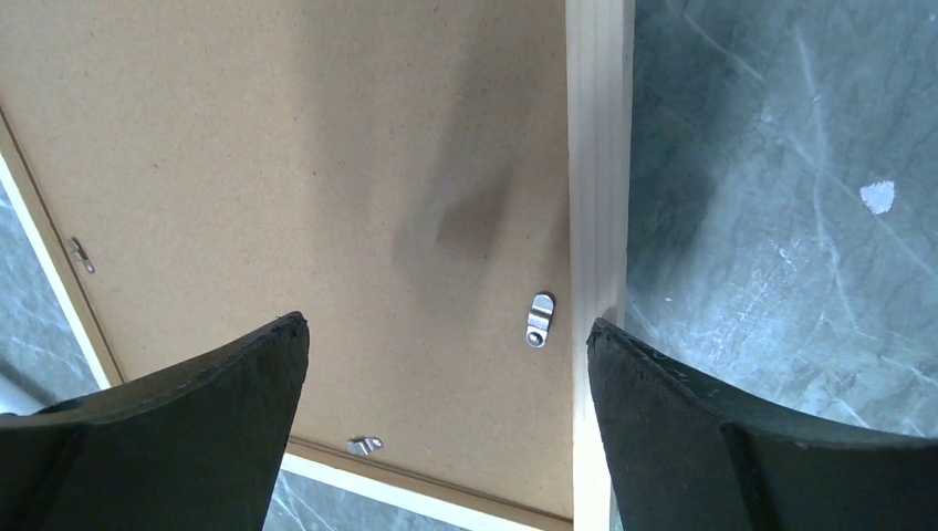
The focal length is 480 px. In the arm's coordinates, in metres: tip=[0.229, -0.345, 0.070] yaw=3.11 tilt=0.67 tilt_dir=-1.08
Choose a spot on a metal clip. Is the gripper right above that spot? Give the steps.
Metal clip: pixel (542, 304)
Spot straight below the gripper: (498, 276)
Gap right in the picture ≈ 0.018 m
Gap up in the picture ≈ -0.009 m
Picture right, in the arm's axes = (cos(yaw), sin(yaw)) = (cos(3.11), sin(3.11)) = (-1.000, 0.032)
Picture up, in the arm's axes = (-sin(yaw), cos(yaw)) = (-0.032, -1.000)
Move = gap right × picture right + gap up × picture up = 0.018 × (-1.000, 0.032) + (-0.009) × (-0.032, -1.000) = (-0.018, 0.010) m
New position = tip + move = (0.229, -0.345) + (-0.018, 0.010) = (0.211, -0.335) m
Length of the move = √((-0.018)² + 0.010²) = 0.021 m
Lined up (within 0.02 m)? 0.021 ≥ 0.02, so no
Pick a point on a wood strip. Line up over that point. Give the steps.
Wood strip: pixel (604, 69)
Spot straight below the gripper: (498, 276)
Gap right in the picture ≈ 0.036 m
Gap up in the picture ≈ 0.076 m
Picture right, in the arm's axes = (cos(yaw), sin(yaw)) = (cos(3.11), sin(3.11)) = (-1.000, 0.032)
Picture up, in the arm's axes = (-sin(yaw), cos(yaw)) = (-0.032, -1.000)
Move = gap right × picture right + gap up × picture up = 0.036 × (-1.000, 0.032) + 0.076 × (-0.032, -1.000) = (-0.038, -0.075) m
New position = tip + move = (0.229, -0.345) + (-0.038, -0.075) = (0.191, -0.420) m
Length of the move = √((-0.038)² + (-0.075)²) = 0.084 m
Lined up before the move (within 0.02 m)? 0.084 ≥ 0.02, so no
